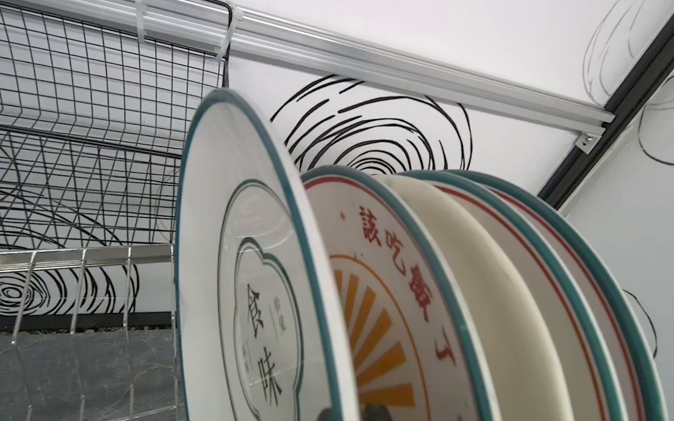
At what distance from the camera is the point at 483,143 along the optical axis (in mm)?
515

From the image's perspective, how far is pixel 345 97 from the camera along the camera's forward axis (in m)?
0.43

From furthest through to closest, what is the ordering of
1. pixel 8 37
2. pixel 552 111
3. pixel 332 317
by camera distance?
pixel 552 111
pixel 8 37
pixel 332 317

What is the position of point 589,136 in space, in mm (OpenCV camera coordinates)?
(374, -103, 518)

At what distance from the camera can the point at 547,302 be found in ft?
0.37

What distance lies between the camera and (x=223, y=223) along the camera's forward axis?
0.17 metres

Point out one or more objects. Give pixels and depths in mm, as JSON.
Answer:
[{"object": "green-edged plate", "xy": [238, 288], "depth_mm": 165}]

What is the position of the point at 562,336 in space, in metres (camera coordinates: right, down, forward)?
(0.070, 0.037, 0.108)

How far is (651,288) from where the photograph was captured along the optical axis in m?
0.46

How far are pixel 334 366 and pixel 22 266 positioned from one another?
0.22 metres

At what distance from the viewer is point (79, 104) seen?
359 millimetres

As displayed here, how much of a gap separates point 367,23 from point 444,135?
187 millimetres

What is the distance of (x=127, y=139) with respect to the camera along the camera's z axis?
1.289 feet

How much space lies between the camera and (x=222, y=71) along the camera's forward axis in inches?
13.71

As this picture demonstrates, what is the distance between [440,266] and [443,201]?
42 mm

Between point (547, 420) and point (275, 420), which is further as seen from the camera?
point (275, 420)

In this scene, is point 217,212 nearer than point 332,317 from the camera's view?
No

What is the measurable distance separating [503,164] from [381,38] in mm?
284
